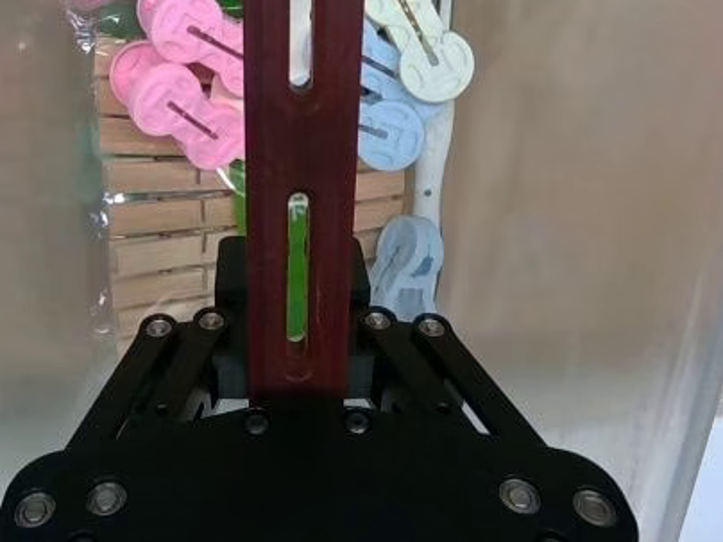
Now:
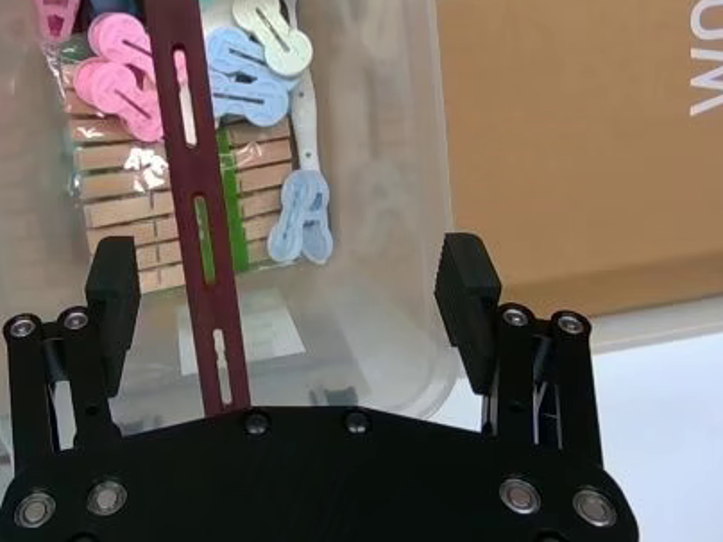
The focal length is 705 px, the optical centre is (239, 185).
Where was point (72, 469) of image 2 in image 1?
on the gripper
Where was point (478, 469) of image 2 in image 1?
on the gripper
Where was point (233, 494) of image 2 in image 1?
on the gripper
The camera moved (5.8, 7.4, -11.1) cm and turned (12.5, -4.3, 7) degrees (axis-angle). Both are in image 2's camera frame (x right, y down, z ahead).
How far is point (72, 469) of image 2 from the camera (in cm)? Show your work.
Same point in image 1: it moves with the camera, so can't triangulate
Estimated depth ≈ 11.6 cm
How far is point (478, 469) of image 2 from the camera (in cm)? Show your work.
Same point in image 1: it moves with the camera, so can't triangulate
Estimated depth ≈ 11.4 cm
